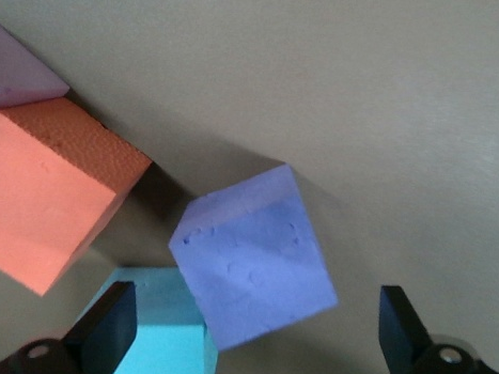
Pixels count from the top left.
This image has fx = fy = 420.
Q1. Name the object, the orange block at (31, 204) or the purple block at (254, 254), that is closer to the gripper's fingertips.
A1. purple block

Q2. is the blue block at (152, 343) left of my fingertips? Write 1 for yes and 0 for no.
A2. 1

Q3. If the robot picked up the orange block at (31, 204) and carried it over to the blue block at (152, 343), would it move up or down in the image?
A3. down

